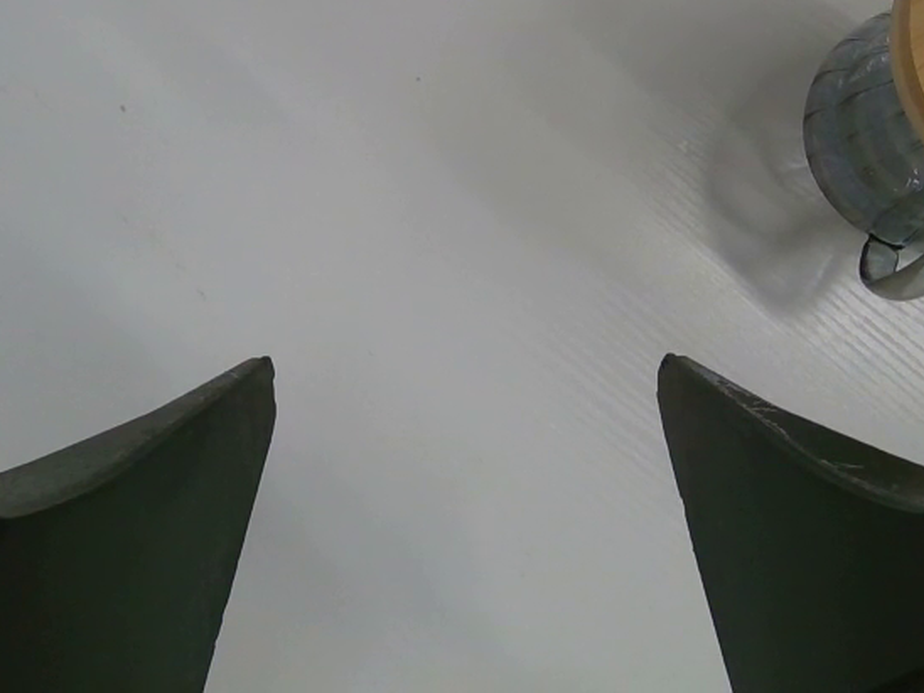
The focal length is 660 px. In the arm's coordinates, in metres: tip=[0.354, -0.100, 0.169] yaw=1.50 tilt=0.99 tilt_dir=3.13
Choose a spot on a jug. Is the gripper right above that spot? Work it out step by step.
Jug: pixel (907, 98)
Where the gripper would land: (501, 368)
Error right in the picture ≈ 0.132 m
Error up in the picture ≈ 0.082 m
Picture right, in the arm's axes = (cos(yaw), sin(yaw)) = (cos(1.50), sin(1.50)) = (0.071, 0.997)
Picture up, in the arm's axes = (-sin(yaw), cos(yaw)) = (-0.997, 0.071)
Move = error right · picture right + error up · picture up = 0.132 · (0.071, 0.997) + 0.082 · (-0.997, 0.071) = (-0.072, 0.137) m
Goal = tip + move = (0.354, -0.100) + (-0.072, 0.137) = (0.282, 0.037) m
Length of the move = √((-0.072)² + 0.137²) = 0.155 m
Lined up (within 0.02 m)? 0.155 ≥ 0.02, so no
